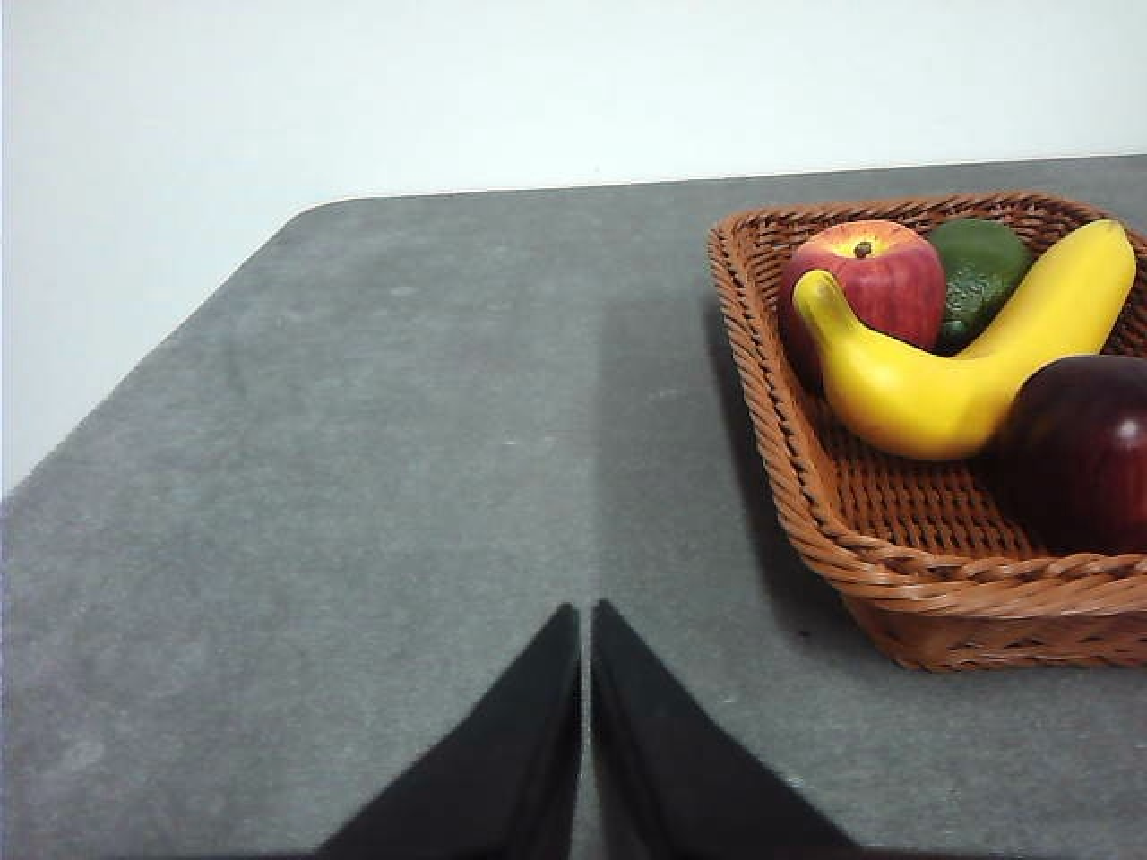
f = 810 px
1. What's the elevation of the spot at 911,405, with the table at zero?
Around 5.0 centimeters.
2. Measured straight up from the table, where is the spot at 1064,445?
Around 5.5 centimeters.
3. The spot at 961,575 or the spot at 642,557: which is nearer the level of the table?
The spot at 642,557.
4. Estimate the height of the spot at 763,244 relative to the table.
Around 5.0 centimeters.
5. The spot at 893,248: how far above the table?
Around 7.6 centimeters.
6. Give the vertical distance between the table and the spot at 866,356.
Around 6.7 centimeters.
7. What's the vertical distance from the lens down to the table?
Around 20.6 centimeters.
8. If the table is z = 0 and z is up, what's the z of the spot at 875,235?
Around 7.7 centimeters.
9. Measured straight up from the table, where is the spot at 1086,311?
Around 5.7 centimeters.
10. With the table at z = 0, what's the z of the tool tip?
Around 11.4 centimeters.
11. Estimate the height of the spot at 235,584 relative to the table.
Around 0.0 centimeters.
